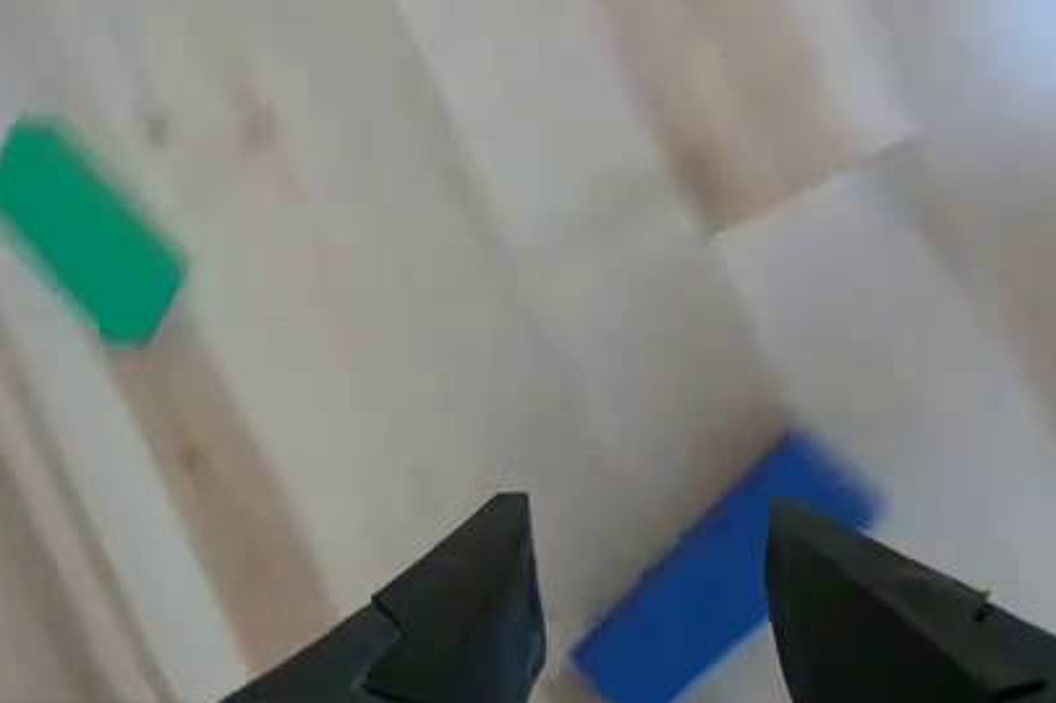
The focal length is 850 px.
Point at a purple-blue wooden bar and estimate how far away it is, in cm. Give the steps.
Position in the image: (717, 578)
Endpoints: (594, 694), (846, 465)
Span in pixels = √((846 − 594)² + (694 − 465)²) = 341 px
Actual span ≈ 7.8 cm
Distance from the camera = focal length × actual span / span in pixels = 850 × 7.8 / 341 = 19.4 cm
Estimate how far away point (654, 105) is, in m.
0.181
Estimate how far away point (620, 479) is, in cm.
19.9
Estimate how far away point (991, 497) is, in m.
0.169
